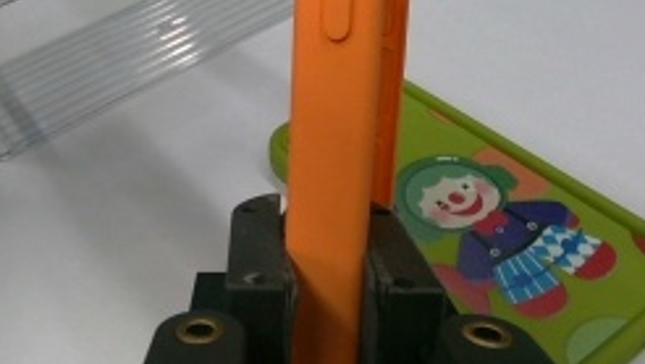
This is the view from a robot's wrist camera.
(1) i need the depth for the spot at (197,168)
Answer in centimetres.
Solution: approx. 25.5 cm
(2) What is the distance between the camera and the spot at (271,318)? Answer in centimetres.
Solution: approx. 6.6 cm
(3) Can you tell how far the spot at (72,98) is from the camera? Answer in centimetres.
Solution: approx. 30.3 cm
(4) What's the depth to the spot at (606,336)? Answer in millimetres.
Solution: approx. 175 mm
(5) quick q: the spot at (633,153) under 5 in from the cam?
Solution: nope
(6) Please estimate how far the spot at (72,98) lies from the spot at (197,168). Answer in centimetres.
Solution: approx. 10.4 cm
